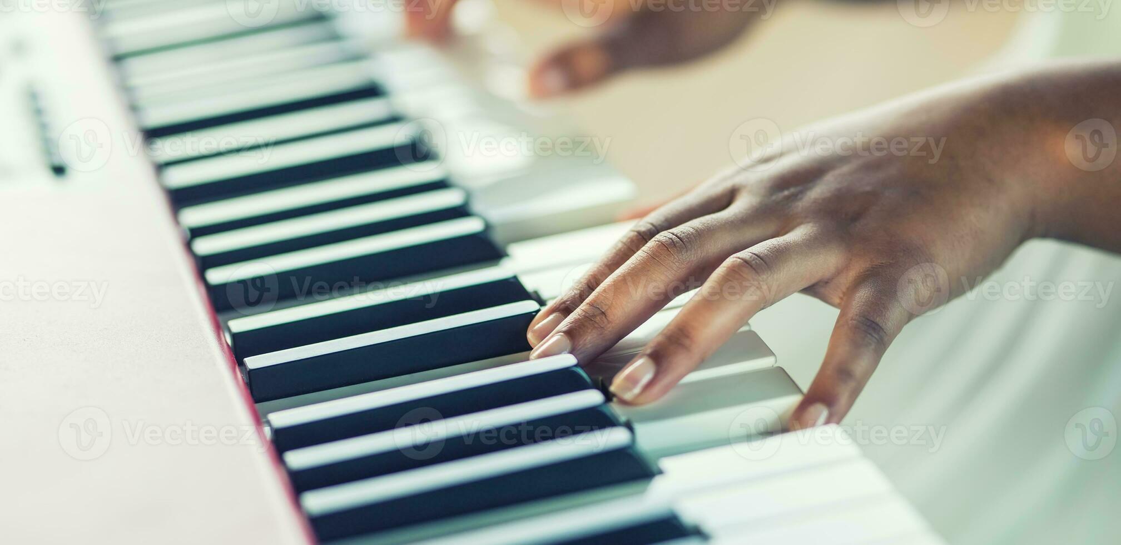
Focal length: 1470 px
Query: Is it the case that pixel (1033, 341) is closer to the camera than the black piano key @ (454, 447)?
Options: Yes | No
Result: No
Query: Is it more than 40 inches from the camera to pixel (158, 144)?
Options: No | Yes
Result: No
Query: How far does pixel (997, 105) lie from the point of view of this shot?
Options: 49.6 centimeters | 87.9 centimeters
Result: 49.6 centimeters
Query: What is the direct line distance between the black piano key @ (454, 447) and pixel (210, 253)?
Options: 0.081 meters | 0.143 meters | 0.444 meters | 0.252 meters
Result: 0.143 meters
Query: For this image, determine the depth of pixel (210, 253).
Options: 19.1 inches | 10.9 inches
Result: 19.1 inches
